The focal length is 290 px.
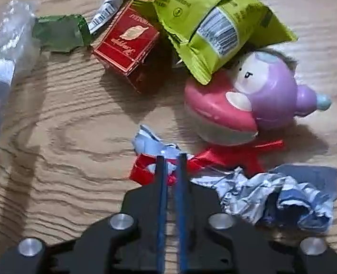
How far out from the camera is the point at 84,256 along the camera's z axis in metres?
0.068

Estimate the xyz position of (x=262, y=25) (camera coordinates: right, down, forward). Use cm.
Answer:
(5.9, -6.8, 16.4)

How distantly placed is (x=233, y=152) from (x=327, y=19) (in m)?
0.139

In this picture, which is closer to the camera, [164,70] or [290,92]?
[290,92]

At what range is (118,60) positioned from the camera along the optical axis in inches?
7.90

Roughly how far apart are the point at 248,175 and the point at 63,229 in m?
0.132

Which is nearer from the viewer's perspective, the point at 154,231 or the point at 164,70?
the point at 154,231

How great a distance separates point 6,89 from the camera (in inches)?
7.06

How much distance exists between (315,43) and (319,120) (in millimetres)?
64

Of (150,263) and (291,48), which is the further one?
(291,48)

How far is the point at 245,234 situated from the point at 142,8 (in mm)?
151

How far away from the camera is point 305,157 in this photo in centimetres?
16.2

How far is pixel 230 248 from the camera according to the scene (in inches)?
2.93

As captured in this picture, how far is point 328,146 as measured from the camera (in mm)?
160

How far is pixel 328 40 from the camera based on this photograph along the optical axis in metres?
0.186

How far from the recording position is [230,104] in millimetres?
147

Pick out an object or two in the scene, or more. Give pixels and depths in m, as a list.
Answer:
- red box (129, 48): 0.200 m

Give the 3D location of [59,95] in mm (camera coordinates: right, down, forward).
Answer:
(-98, -34, 246)
